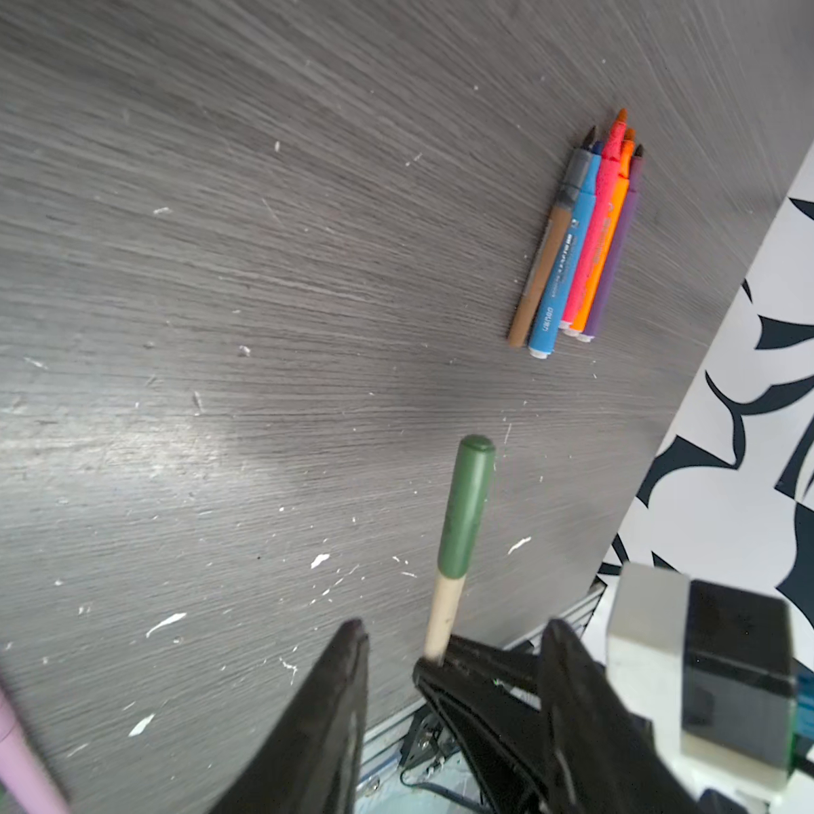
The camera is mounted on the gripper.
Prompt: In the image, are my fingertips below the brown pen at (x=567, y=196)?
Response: Yes

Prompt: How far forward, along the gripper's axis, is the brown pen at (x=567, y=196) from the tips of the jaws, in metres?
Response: 0.216 m

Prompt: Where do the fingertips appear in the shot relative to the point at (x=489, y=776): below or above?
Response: Above

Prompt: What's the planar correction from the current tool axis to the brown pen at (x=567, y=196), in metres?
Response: Right: 0.069 m / up: 0.064 m

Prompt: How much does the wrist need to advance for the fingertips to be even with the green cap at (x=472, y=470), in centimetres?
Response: 6.2 cm

